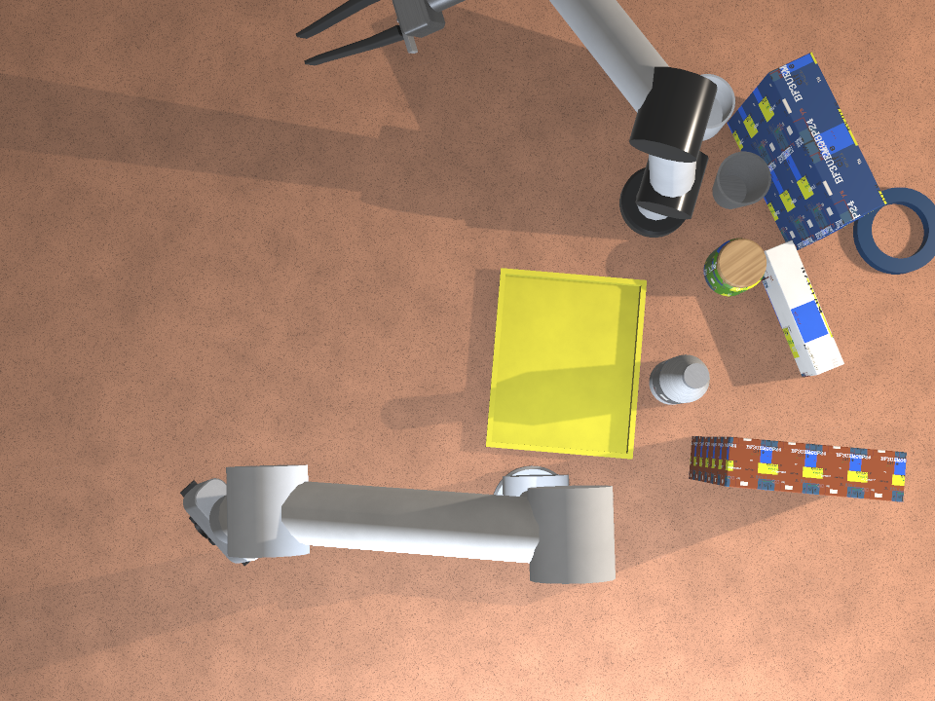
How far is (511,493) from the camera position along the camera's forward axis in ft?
6.239

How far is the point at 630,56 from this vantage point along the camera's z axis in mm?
1563

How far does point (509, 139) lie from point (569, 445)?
0.418 meters

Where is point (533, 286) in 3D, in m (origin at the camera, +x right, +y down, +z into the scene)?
(0.088, -0.085, 2.082)

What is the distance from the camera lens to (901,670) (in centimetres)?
205.7

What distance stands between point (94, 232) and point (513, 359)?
58.7cm

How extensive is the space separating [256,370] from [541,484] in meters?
0.439

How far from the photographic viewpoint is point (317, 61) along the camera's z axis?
1758 mm

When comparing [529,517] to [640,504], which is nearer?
[529,517]

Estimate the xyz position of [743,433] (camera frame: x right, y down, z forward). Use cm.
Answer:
(36.8, 11.1, 207.4)

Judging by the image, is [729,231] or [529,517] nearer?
[529,517]

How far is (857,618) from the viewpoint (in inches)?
81.12

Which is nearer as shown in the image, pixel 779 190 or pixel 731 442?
pixel 731 442

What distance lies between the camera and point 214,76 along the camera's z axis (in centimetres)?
210.1

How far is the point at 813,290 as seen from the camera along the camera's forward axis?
1995 mm

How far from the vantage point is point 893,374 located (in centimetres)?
207.8

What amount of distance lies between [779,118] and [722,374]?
1.269ft
